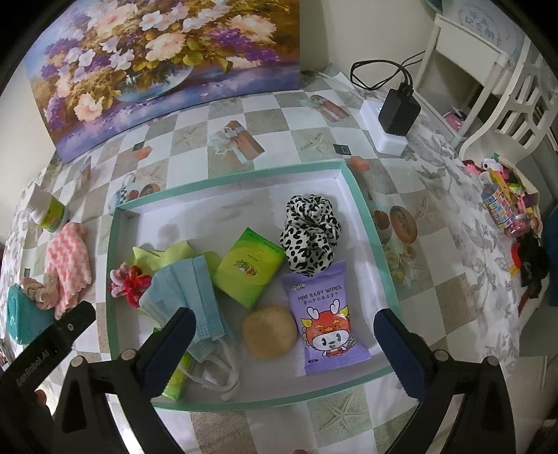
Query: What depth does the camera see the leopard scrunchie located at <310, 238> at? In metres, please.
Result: 0.183m
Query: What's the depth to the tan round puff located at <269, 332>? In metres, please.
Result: 0.183m
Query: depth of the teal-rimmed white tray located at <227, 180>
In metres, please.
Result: 0.231m
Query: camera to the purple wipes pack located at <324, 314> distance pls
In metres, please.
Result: 0.184m
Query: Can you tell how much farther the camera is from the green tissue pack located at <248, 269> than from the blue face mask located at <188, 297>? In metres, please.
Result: 0.025m
